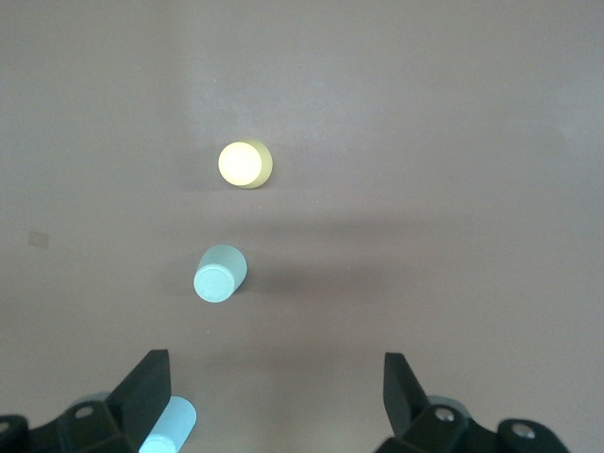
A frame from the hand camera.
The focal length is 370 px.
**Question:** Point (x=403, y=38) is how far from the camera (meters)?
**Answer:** 0.532 meters

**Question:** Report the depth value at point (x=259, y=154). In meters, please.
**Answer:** 0.480 meters

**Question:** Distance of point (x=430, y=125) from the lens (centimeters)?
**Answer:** 55.4 centimeters

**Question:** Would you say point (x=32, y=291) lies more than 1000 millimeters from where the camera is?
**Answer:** nope

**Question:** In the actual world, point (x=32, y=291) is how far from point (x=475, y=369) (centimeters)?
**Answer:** 75.0 centimeters

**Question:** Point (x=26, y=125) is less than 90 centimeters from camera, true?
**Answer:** yep

